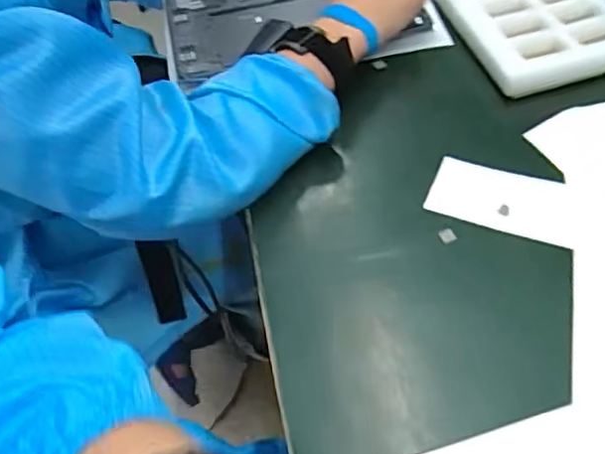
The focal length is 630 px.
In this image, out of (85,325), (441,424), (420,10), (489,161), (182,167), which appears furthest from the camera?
(420,10)

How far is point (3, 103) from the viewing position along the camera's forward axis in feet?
1.298

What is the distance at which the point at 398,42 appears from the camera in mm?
603

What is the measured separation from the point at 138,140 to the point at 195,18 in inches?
11.09

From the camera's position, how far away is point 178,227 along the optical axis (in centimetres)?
47.3

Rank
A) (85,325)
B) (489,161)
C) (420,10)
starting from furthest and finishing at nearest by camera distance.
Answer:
(420,10), (489,161), (85,325)

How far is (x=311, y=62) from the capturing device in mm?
524

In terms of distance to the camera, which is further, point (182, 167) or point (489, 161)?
point (489, 161)

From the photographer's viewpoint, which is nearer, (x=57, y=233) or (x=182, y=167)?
(x=182, y=167)

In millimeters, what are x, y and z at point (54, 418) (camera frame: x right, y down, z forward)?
(-109, 84, 287)

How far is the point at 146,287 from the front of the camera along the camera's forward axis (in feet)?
2.385

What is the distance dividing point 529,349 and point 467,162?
0.552 feet

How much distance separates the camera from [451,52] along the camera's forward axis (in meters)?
0.597

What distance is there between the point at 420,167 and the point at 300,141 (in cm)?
10.2

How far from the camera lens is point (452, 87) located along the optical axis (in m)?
0.570

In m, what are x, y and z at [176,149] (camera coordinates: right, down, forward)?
(-0.088, -0.055, 0.450)

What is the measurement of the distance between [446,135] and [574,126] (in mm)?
105

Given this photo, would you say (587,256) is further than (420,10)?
No

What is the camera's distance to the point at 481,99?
55.5cm

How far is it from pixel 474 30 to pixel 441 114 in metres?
0.094

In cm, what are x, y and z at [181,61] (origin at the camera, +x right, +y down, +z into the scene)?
(-11.8, -16.4, 62.4)

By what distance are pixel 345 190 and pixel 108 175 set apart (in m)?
0.185

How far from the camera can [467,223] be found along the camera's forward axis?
1.568 feet
